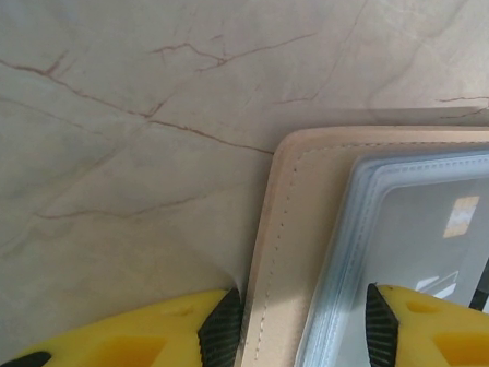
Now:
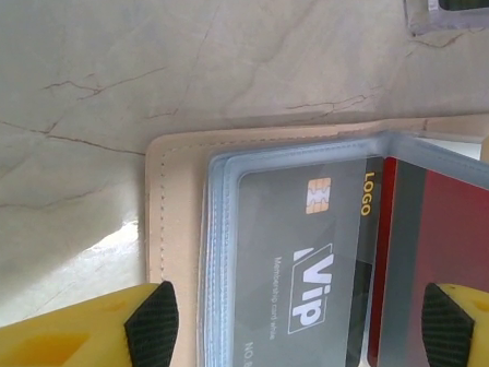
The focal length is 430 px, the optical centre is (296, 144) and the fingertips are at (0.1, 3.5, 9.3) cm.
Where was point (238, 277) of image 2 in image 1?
[352, 312]
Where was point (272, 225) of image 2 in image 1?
[404, 250]
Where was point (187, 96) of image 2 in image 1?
[331, 77]
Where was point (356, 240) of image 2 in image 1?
[482, 268]
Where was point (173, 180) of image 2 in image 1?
[302, 191]
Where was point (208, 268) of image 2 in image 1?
[322, 299]
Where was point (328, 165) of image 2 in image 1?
[480, 181]
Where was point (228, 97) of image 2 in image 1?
[379, 82]
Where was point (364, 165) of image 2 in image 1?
out of view
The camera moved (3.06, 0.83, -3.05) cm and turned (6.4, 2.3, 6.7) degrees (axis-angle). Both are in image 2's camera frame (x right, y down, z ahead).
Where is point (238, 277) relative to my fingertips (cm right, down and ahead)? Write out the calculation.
Match in image 1: (352, 312)
Lens distortion: small
Corrected for the turn = (352, 312) rotated by (-6.4, -2.3, -6.7) degrees = (360, 362)
Parallax in x = 360 - 238 = 122 px
Pixels from centre = 360 - 296 = 64 px
Depth = (focal length * move right - pixels from centre * move ahead) / parallax = (430 * 3.06 - 64 * (-3.05)) / 122 = (1315.8 - (-195.2)) / 122 = 1511 / 122 = 12.4 cm
Right of the camera = (x - centre x) * depth / focal length = (238 - 296) * 12.4 / 430 = -1.7 cm
Down from the camera = (y - centre y) * depth / focal length = (277 - 144) * 12.4 / 430 = 3.8 cm
From the fingertips = (right, down, depth) - fingertips = (-1.7, 3.8, 12.4) - (0.1, 3.5, 9.3) = (-1.8, 0.3, 3.1) cm
Is that point where the fingertips would close? no
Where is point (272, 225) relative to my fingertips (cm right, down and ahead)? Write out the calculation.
Match in image 1: (404, 250)
Lens distortion: small
Corrected for the turn = (404, 250) rotated by (-6.4, -2.3, -6.7) degrees = (404, 288)
Parallax in x = 404 - 272 = 132 px
Pixels from centre = 404 - 296 = 108 px
Depth = (focal length * move right - pixels from centre * move ahead) / parallax = (430 * 3.06 - 108 * (-3.05)) / 132 = (1315.8 - (-329.4)) / 132 = 1645.2 / 132 = 12.5 cm
Right of the camera = (x - centre x) * depth / focal length = (272 - 296) * 12.5 / 430 = -0.7 cm
Down from the camera = (y - centre y) * depth / focal length = (225 - 144) * 12.5 / 430 = 2.4 cm
From the fingertips = (right, down, depth) - fingertips = (-0.7, 2.4, 12.5) - (0.1, 3.5, 9.3) = (-0.8, -1.1, 3.2) cm
Is that point where the fingertips would close? no
